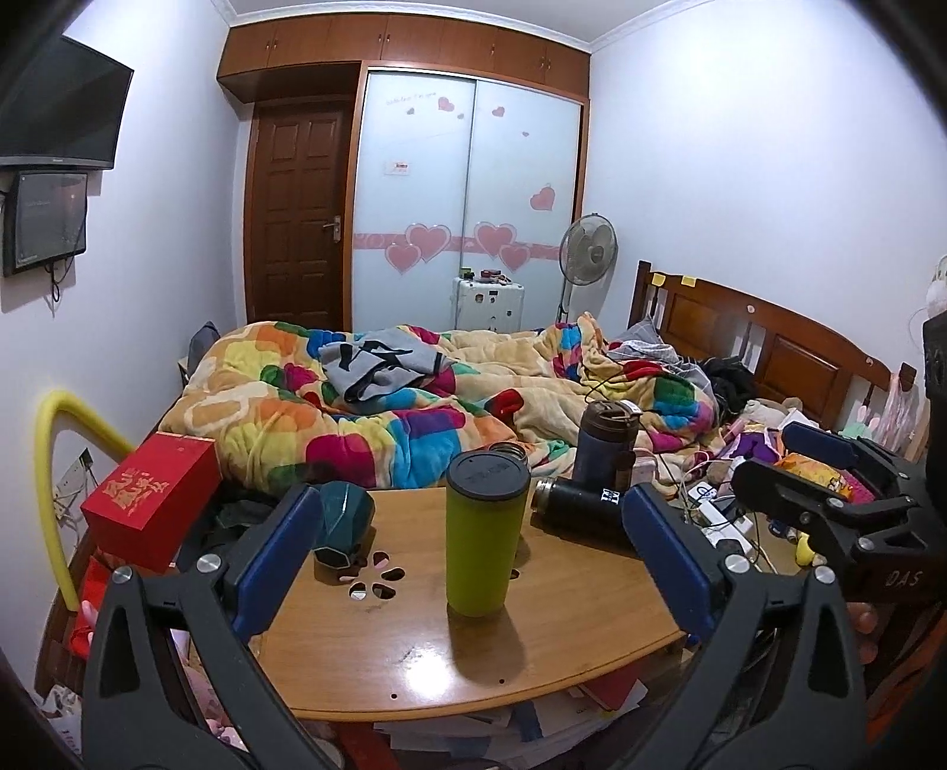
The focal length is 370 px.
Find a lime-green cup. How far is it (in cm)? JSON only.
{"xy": [483, 533], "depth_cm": 26.1}
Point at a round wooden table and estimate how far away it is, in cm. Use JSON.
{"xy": [462, 658], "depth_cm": 27.4}
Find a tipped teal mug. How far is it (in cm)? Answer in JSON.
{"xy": [343, 522], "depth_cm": 36.2}
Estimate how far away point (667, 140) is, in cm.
139.4
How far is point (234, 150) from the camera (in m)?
1.916
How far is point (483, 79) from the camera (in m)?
1.770
